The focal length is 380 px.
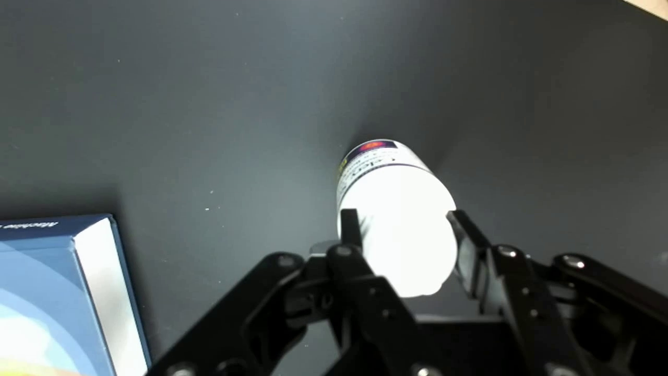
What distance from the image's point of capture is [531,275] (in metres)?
0.107

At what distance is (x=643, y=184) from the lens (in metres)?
0.241

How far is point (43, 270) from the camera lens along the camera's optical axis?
23.0cm

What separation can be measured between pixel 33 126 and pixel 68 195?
4.9 centimetres

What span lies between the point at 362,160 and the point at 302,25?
0.090 meters

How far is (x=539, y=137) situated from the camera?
23.6 cm

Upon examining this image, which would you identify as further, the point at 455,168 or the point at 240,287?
the point at 455,168

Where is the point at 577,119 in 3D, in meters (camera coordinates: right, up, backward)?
(0.146, 0.043, -0.232)

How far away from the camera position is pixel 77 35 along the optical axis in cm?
23.2

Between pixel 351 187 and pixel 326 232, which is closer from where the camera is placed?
pixel 351 187

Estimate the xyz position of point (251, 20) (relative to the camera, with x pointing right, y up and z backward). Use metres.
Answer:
(-0.049, 0.100, -0.225)

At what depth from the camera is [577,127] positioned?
23.3 centimetres

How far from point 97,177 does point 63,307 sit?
0.277 ft

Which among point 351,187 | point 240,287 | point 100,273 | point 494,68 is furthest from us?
point 100,273

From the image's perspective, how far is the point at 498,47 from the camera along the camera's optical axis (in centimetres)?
22.2

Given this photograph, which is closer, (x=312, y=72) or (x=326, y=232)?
(x=312, y=72)

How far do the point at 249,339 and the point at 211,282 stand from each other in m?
0.204

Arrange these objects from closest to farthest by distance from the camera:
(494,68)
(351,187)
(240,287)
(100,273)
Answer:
(240,287), (351,187), (494,68), (100,273)

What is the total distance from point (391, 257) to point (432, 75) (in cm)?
12.5

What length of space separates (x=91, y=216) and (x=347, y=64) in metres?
0.199

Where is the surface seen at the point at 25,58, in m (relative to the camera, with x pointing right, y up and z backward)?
(-0.192, 0.081, -0.238)

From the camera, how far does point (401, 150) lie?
0.210 metres

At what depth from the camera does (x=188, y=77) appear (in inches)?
9.29
